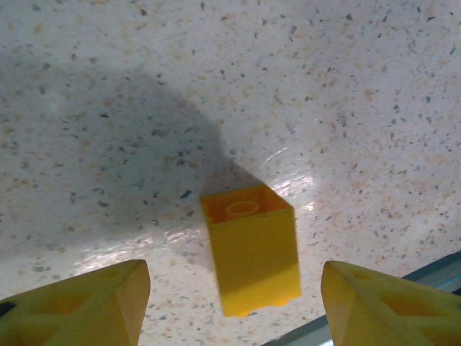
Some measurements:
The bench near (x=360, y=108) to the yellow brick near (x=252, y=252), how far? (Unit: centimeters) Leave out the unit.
8.2

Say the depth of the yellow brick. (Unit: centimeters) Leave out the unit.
9.9

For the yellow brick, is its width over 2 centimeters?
Yes.

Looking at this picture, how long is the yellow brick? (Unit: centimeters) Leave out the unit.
4.8

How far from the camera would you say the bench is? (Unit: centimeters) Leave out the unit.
12.7

